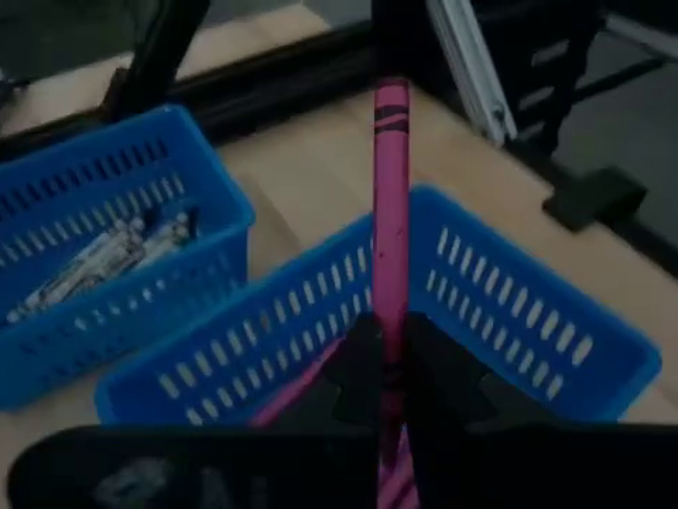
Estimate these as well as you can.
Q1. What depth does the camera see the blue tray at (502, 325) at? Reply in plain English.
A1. From where the picture was taken, the blue tray at (502, 325) is about 192mm away.

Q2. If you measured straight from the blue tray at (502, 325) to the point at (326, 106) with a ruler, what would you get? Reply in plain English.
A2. The 3D distance between the blue tray at (502, 325) and the point at (326, 106) comes to 219mm.

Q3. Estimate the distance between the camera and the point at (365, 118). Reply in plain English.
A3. The camera is separated from the point at (365, 118) by 328mm.

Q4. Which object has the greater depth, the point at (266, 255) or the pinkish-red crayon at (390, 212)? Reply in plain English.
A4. Comparing how far the point at (266, 255) and the pinkish-red crayon at (390, 212) are from the camera, the farther is the point at (266, 255).

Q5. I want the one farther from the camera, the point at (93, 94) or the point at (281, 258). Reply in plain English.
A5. Of the point at (93, 94) and the point at (281, 258), the one sitting further away is the point at (93, 94).

